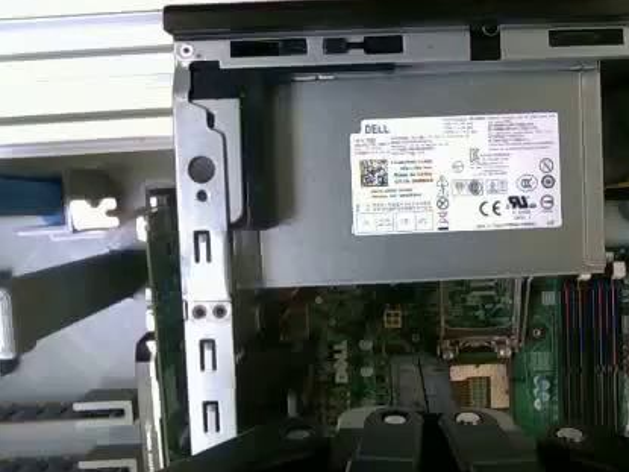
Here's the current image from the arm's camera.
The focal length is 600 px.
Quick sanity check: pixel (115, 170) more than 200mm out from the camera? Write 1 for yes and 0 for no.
1
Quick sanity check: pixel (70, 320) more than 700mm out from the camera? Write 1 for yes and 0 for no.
0
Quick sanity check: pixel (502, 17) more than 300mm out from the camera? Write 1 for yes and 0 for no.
0
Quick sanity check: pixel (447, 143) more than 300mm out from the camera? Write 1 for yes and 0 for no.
0
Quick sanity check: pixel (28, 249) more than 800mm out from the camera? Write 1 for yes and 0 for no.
0
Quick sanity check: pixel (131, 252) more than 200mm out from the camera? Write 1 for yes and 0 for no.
1
